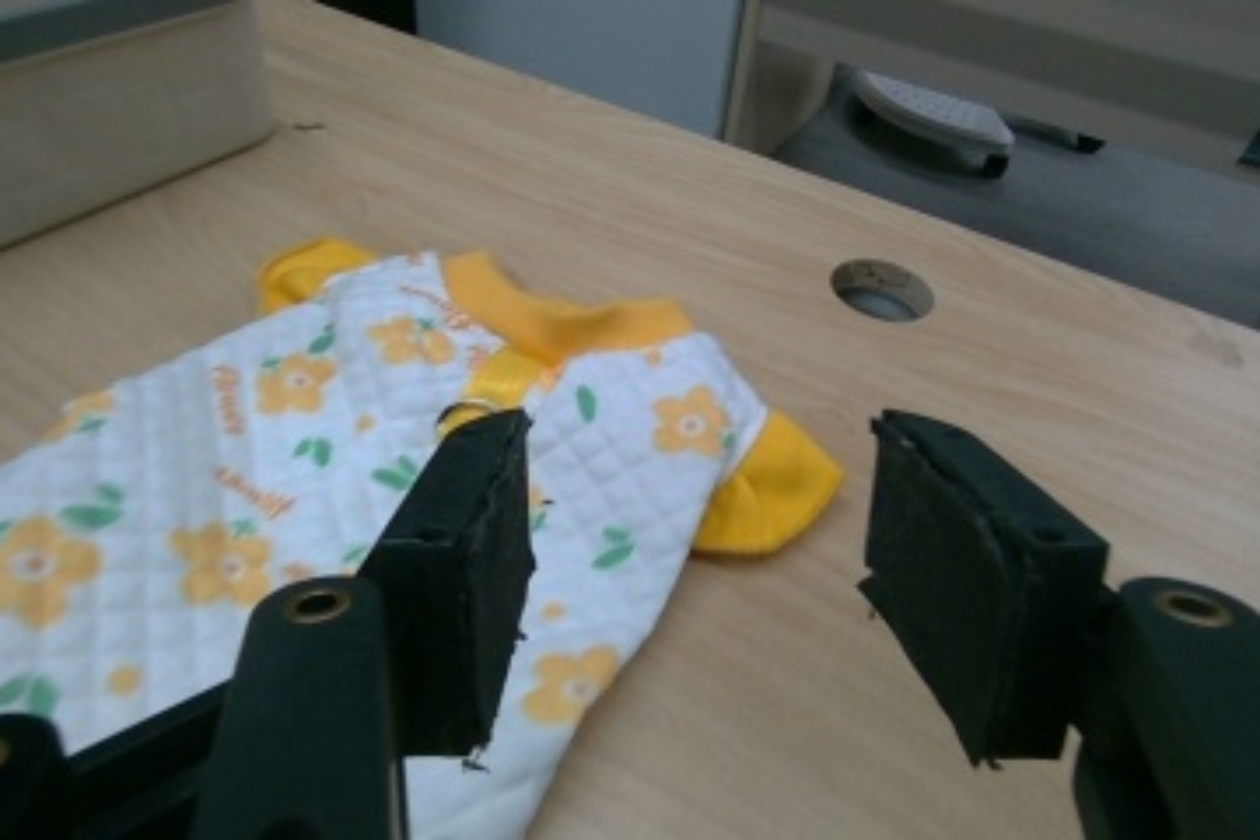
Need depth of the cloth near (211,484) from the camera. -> The cloth near (211,484) sits about 0.231 metres away.
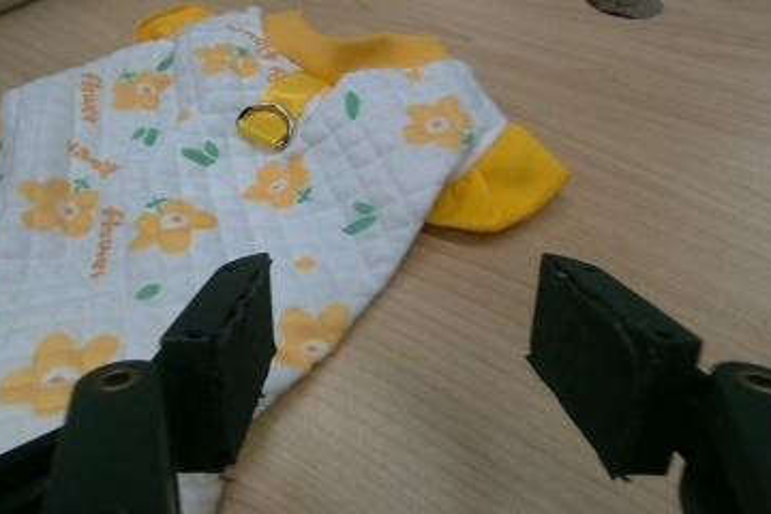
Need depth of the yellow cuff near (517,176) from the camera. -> The yellow cuff near (517,176) sits about 0.176 metres away.
